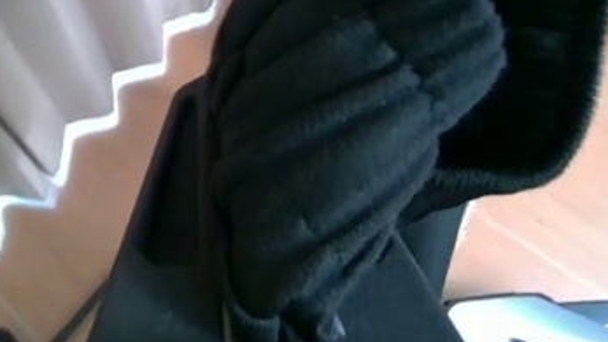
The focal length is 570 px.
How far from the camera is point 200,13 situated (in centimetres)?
140.3

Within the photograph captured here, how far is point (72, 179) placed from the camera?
52.59 inches

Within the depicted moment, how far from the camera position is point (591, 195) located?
57.36 inches

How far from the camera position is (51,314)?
121.2 cm

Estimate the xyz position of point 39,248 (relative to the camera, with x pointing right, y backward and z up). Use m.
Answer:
(-0.614, -1.266, -0.184)

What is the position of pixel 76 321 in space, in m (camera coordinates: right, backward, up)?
(-0.494, -1.205, -0.331)

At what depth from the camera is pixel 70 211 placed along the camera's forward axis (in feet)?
4.288

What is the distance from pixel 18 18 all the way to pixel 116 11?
0.243 meters

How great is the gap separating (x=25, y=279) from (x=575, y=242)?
1239 millimetres

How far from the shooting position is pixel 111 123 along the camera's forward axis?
4.565 feet

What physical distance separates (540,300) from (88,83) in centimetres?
95.6

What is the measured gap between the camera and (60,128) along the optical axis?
3.992ft

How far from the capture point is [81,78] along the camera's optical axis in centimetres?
115.0

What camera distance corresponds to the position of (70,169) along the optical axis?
1341mm

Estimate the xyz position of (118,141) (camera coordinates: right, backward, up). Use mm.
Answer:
(-468, -1390, 73)

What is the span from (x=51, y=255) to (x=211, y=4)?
732mm

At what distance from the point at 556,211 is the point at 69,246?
1.123 meters
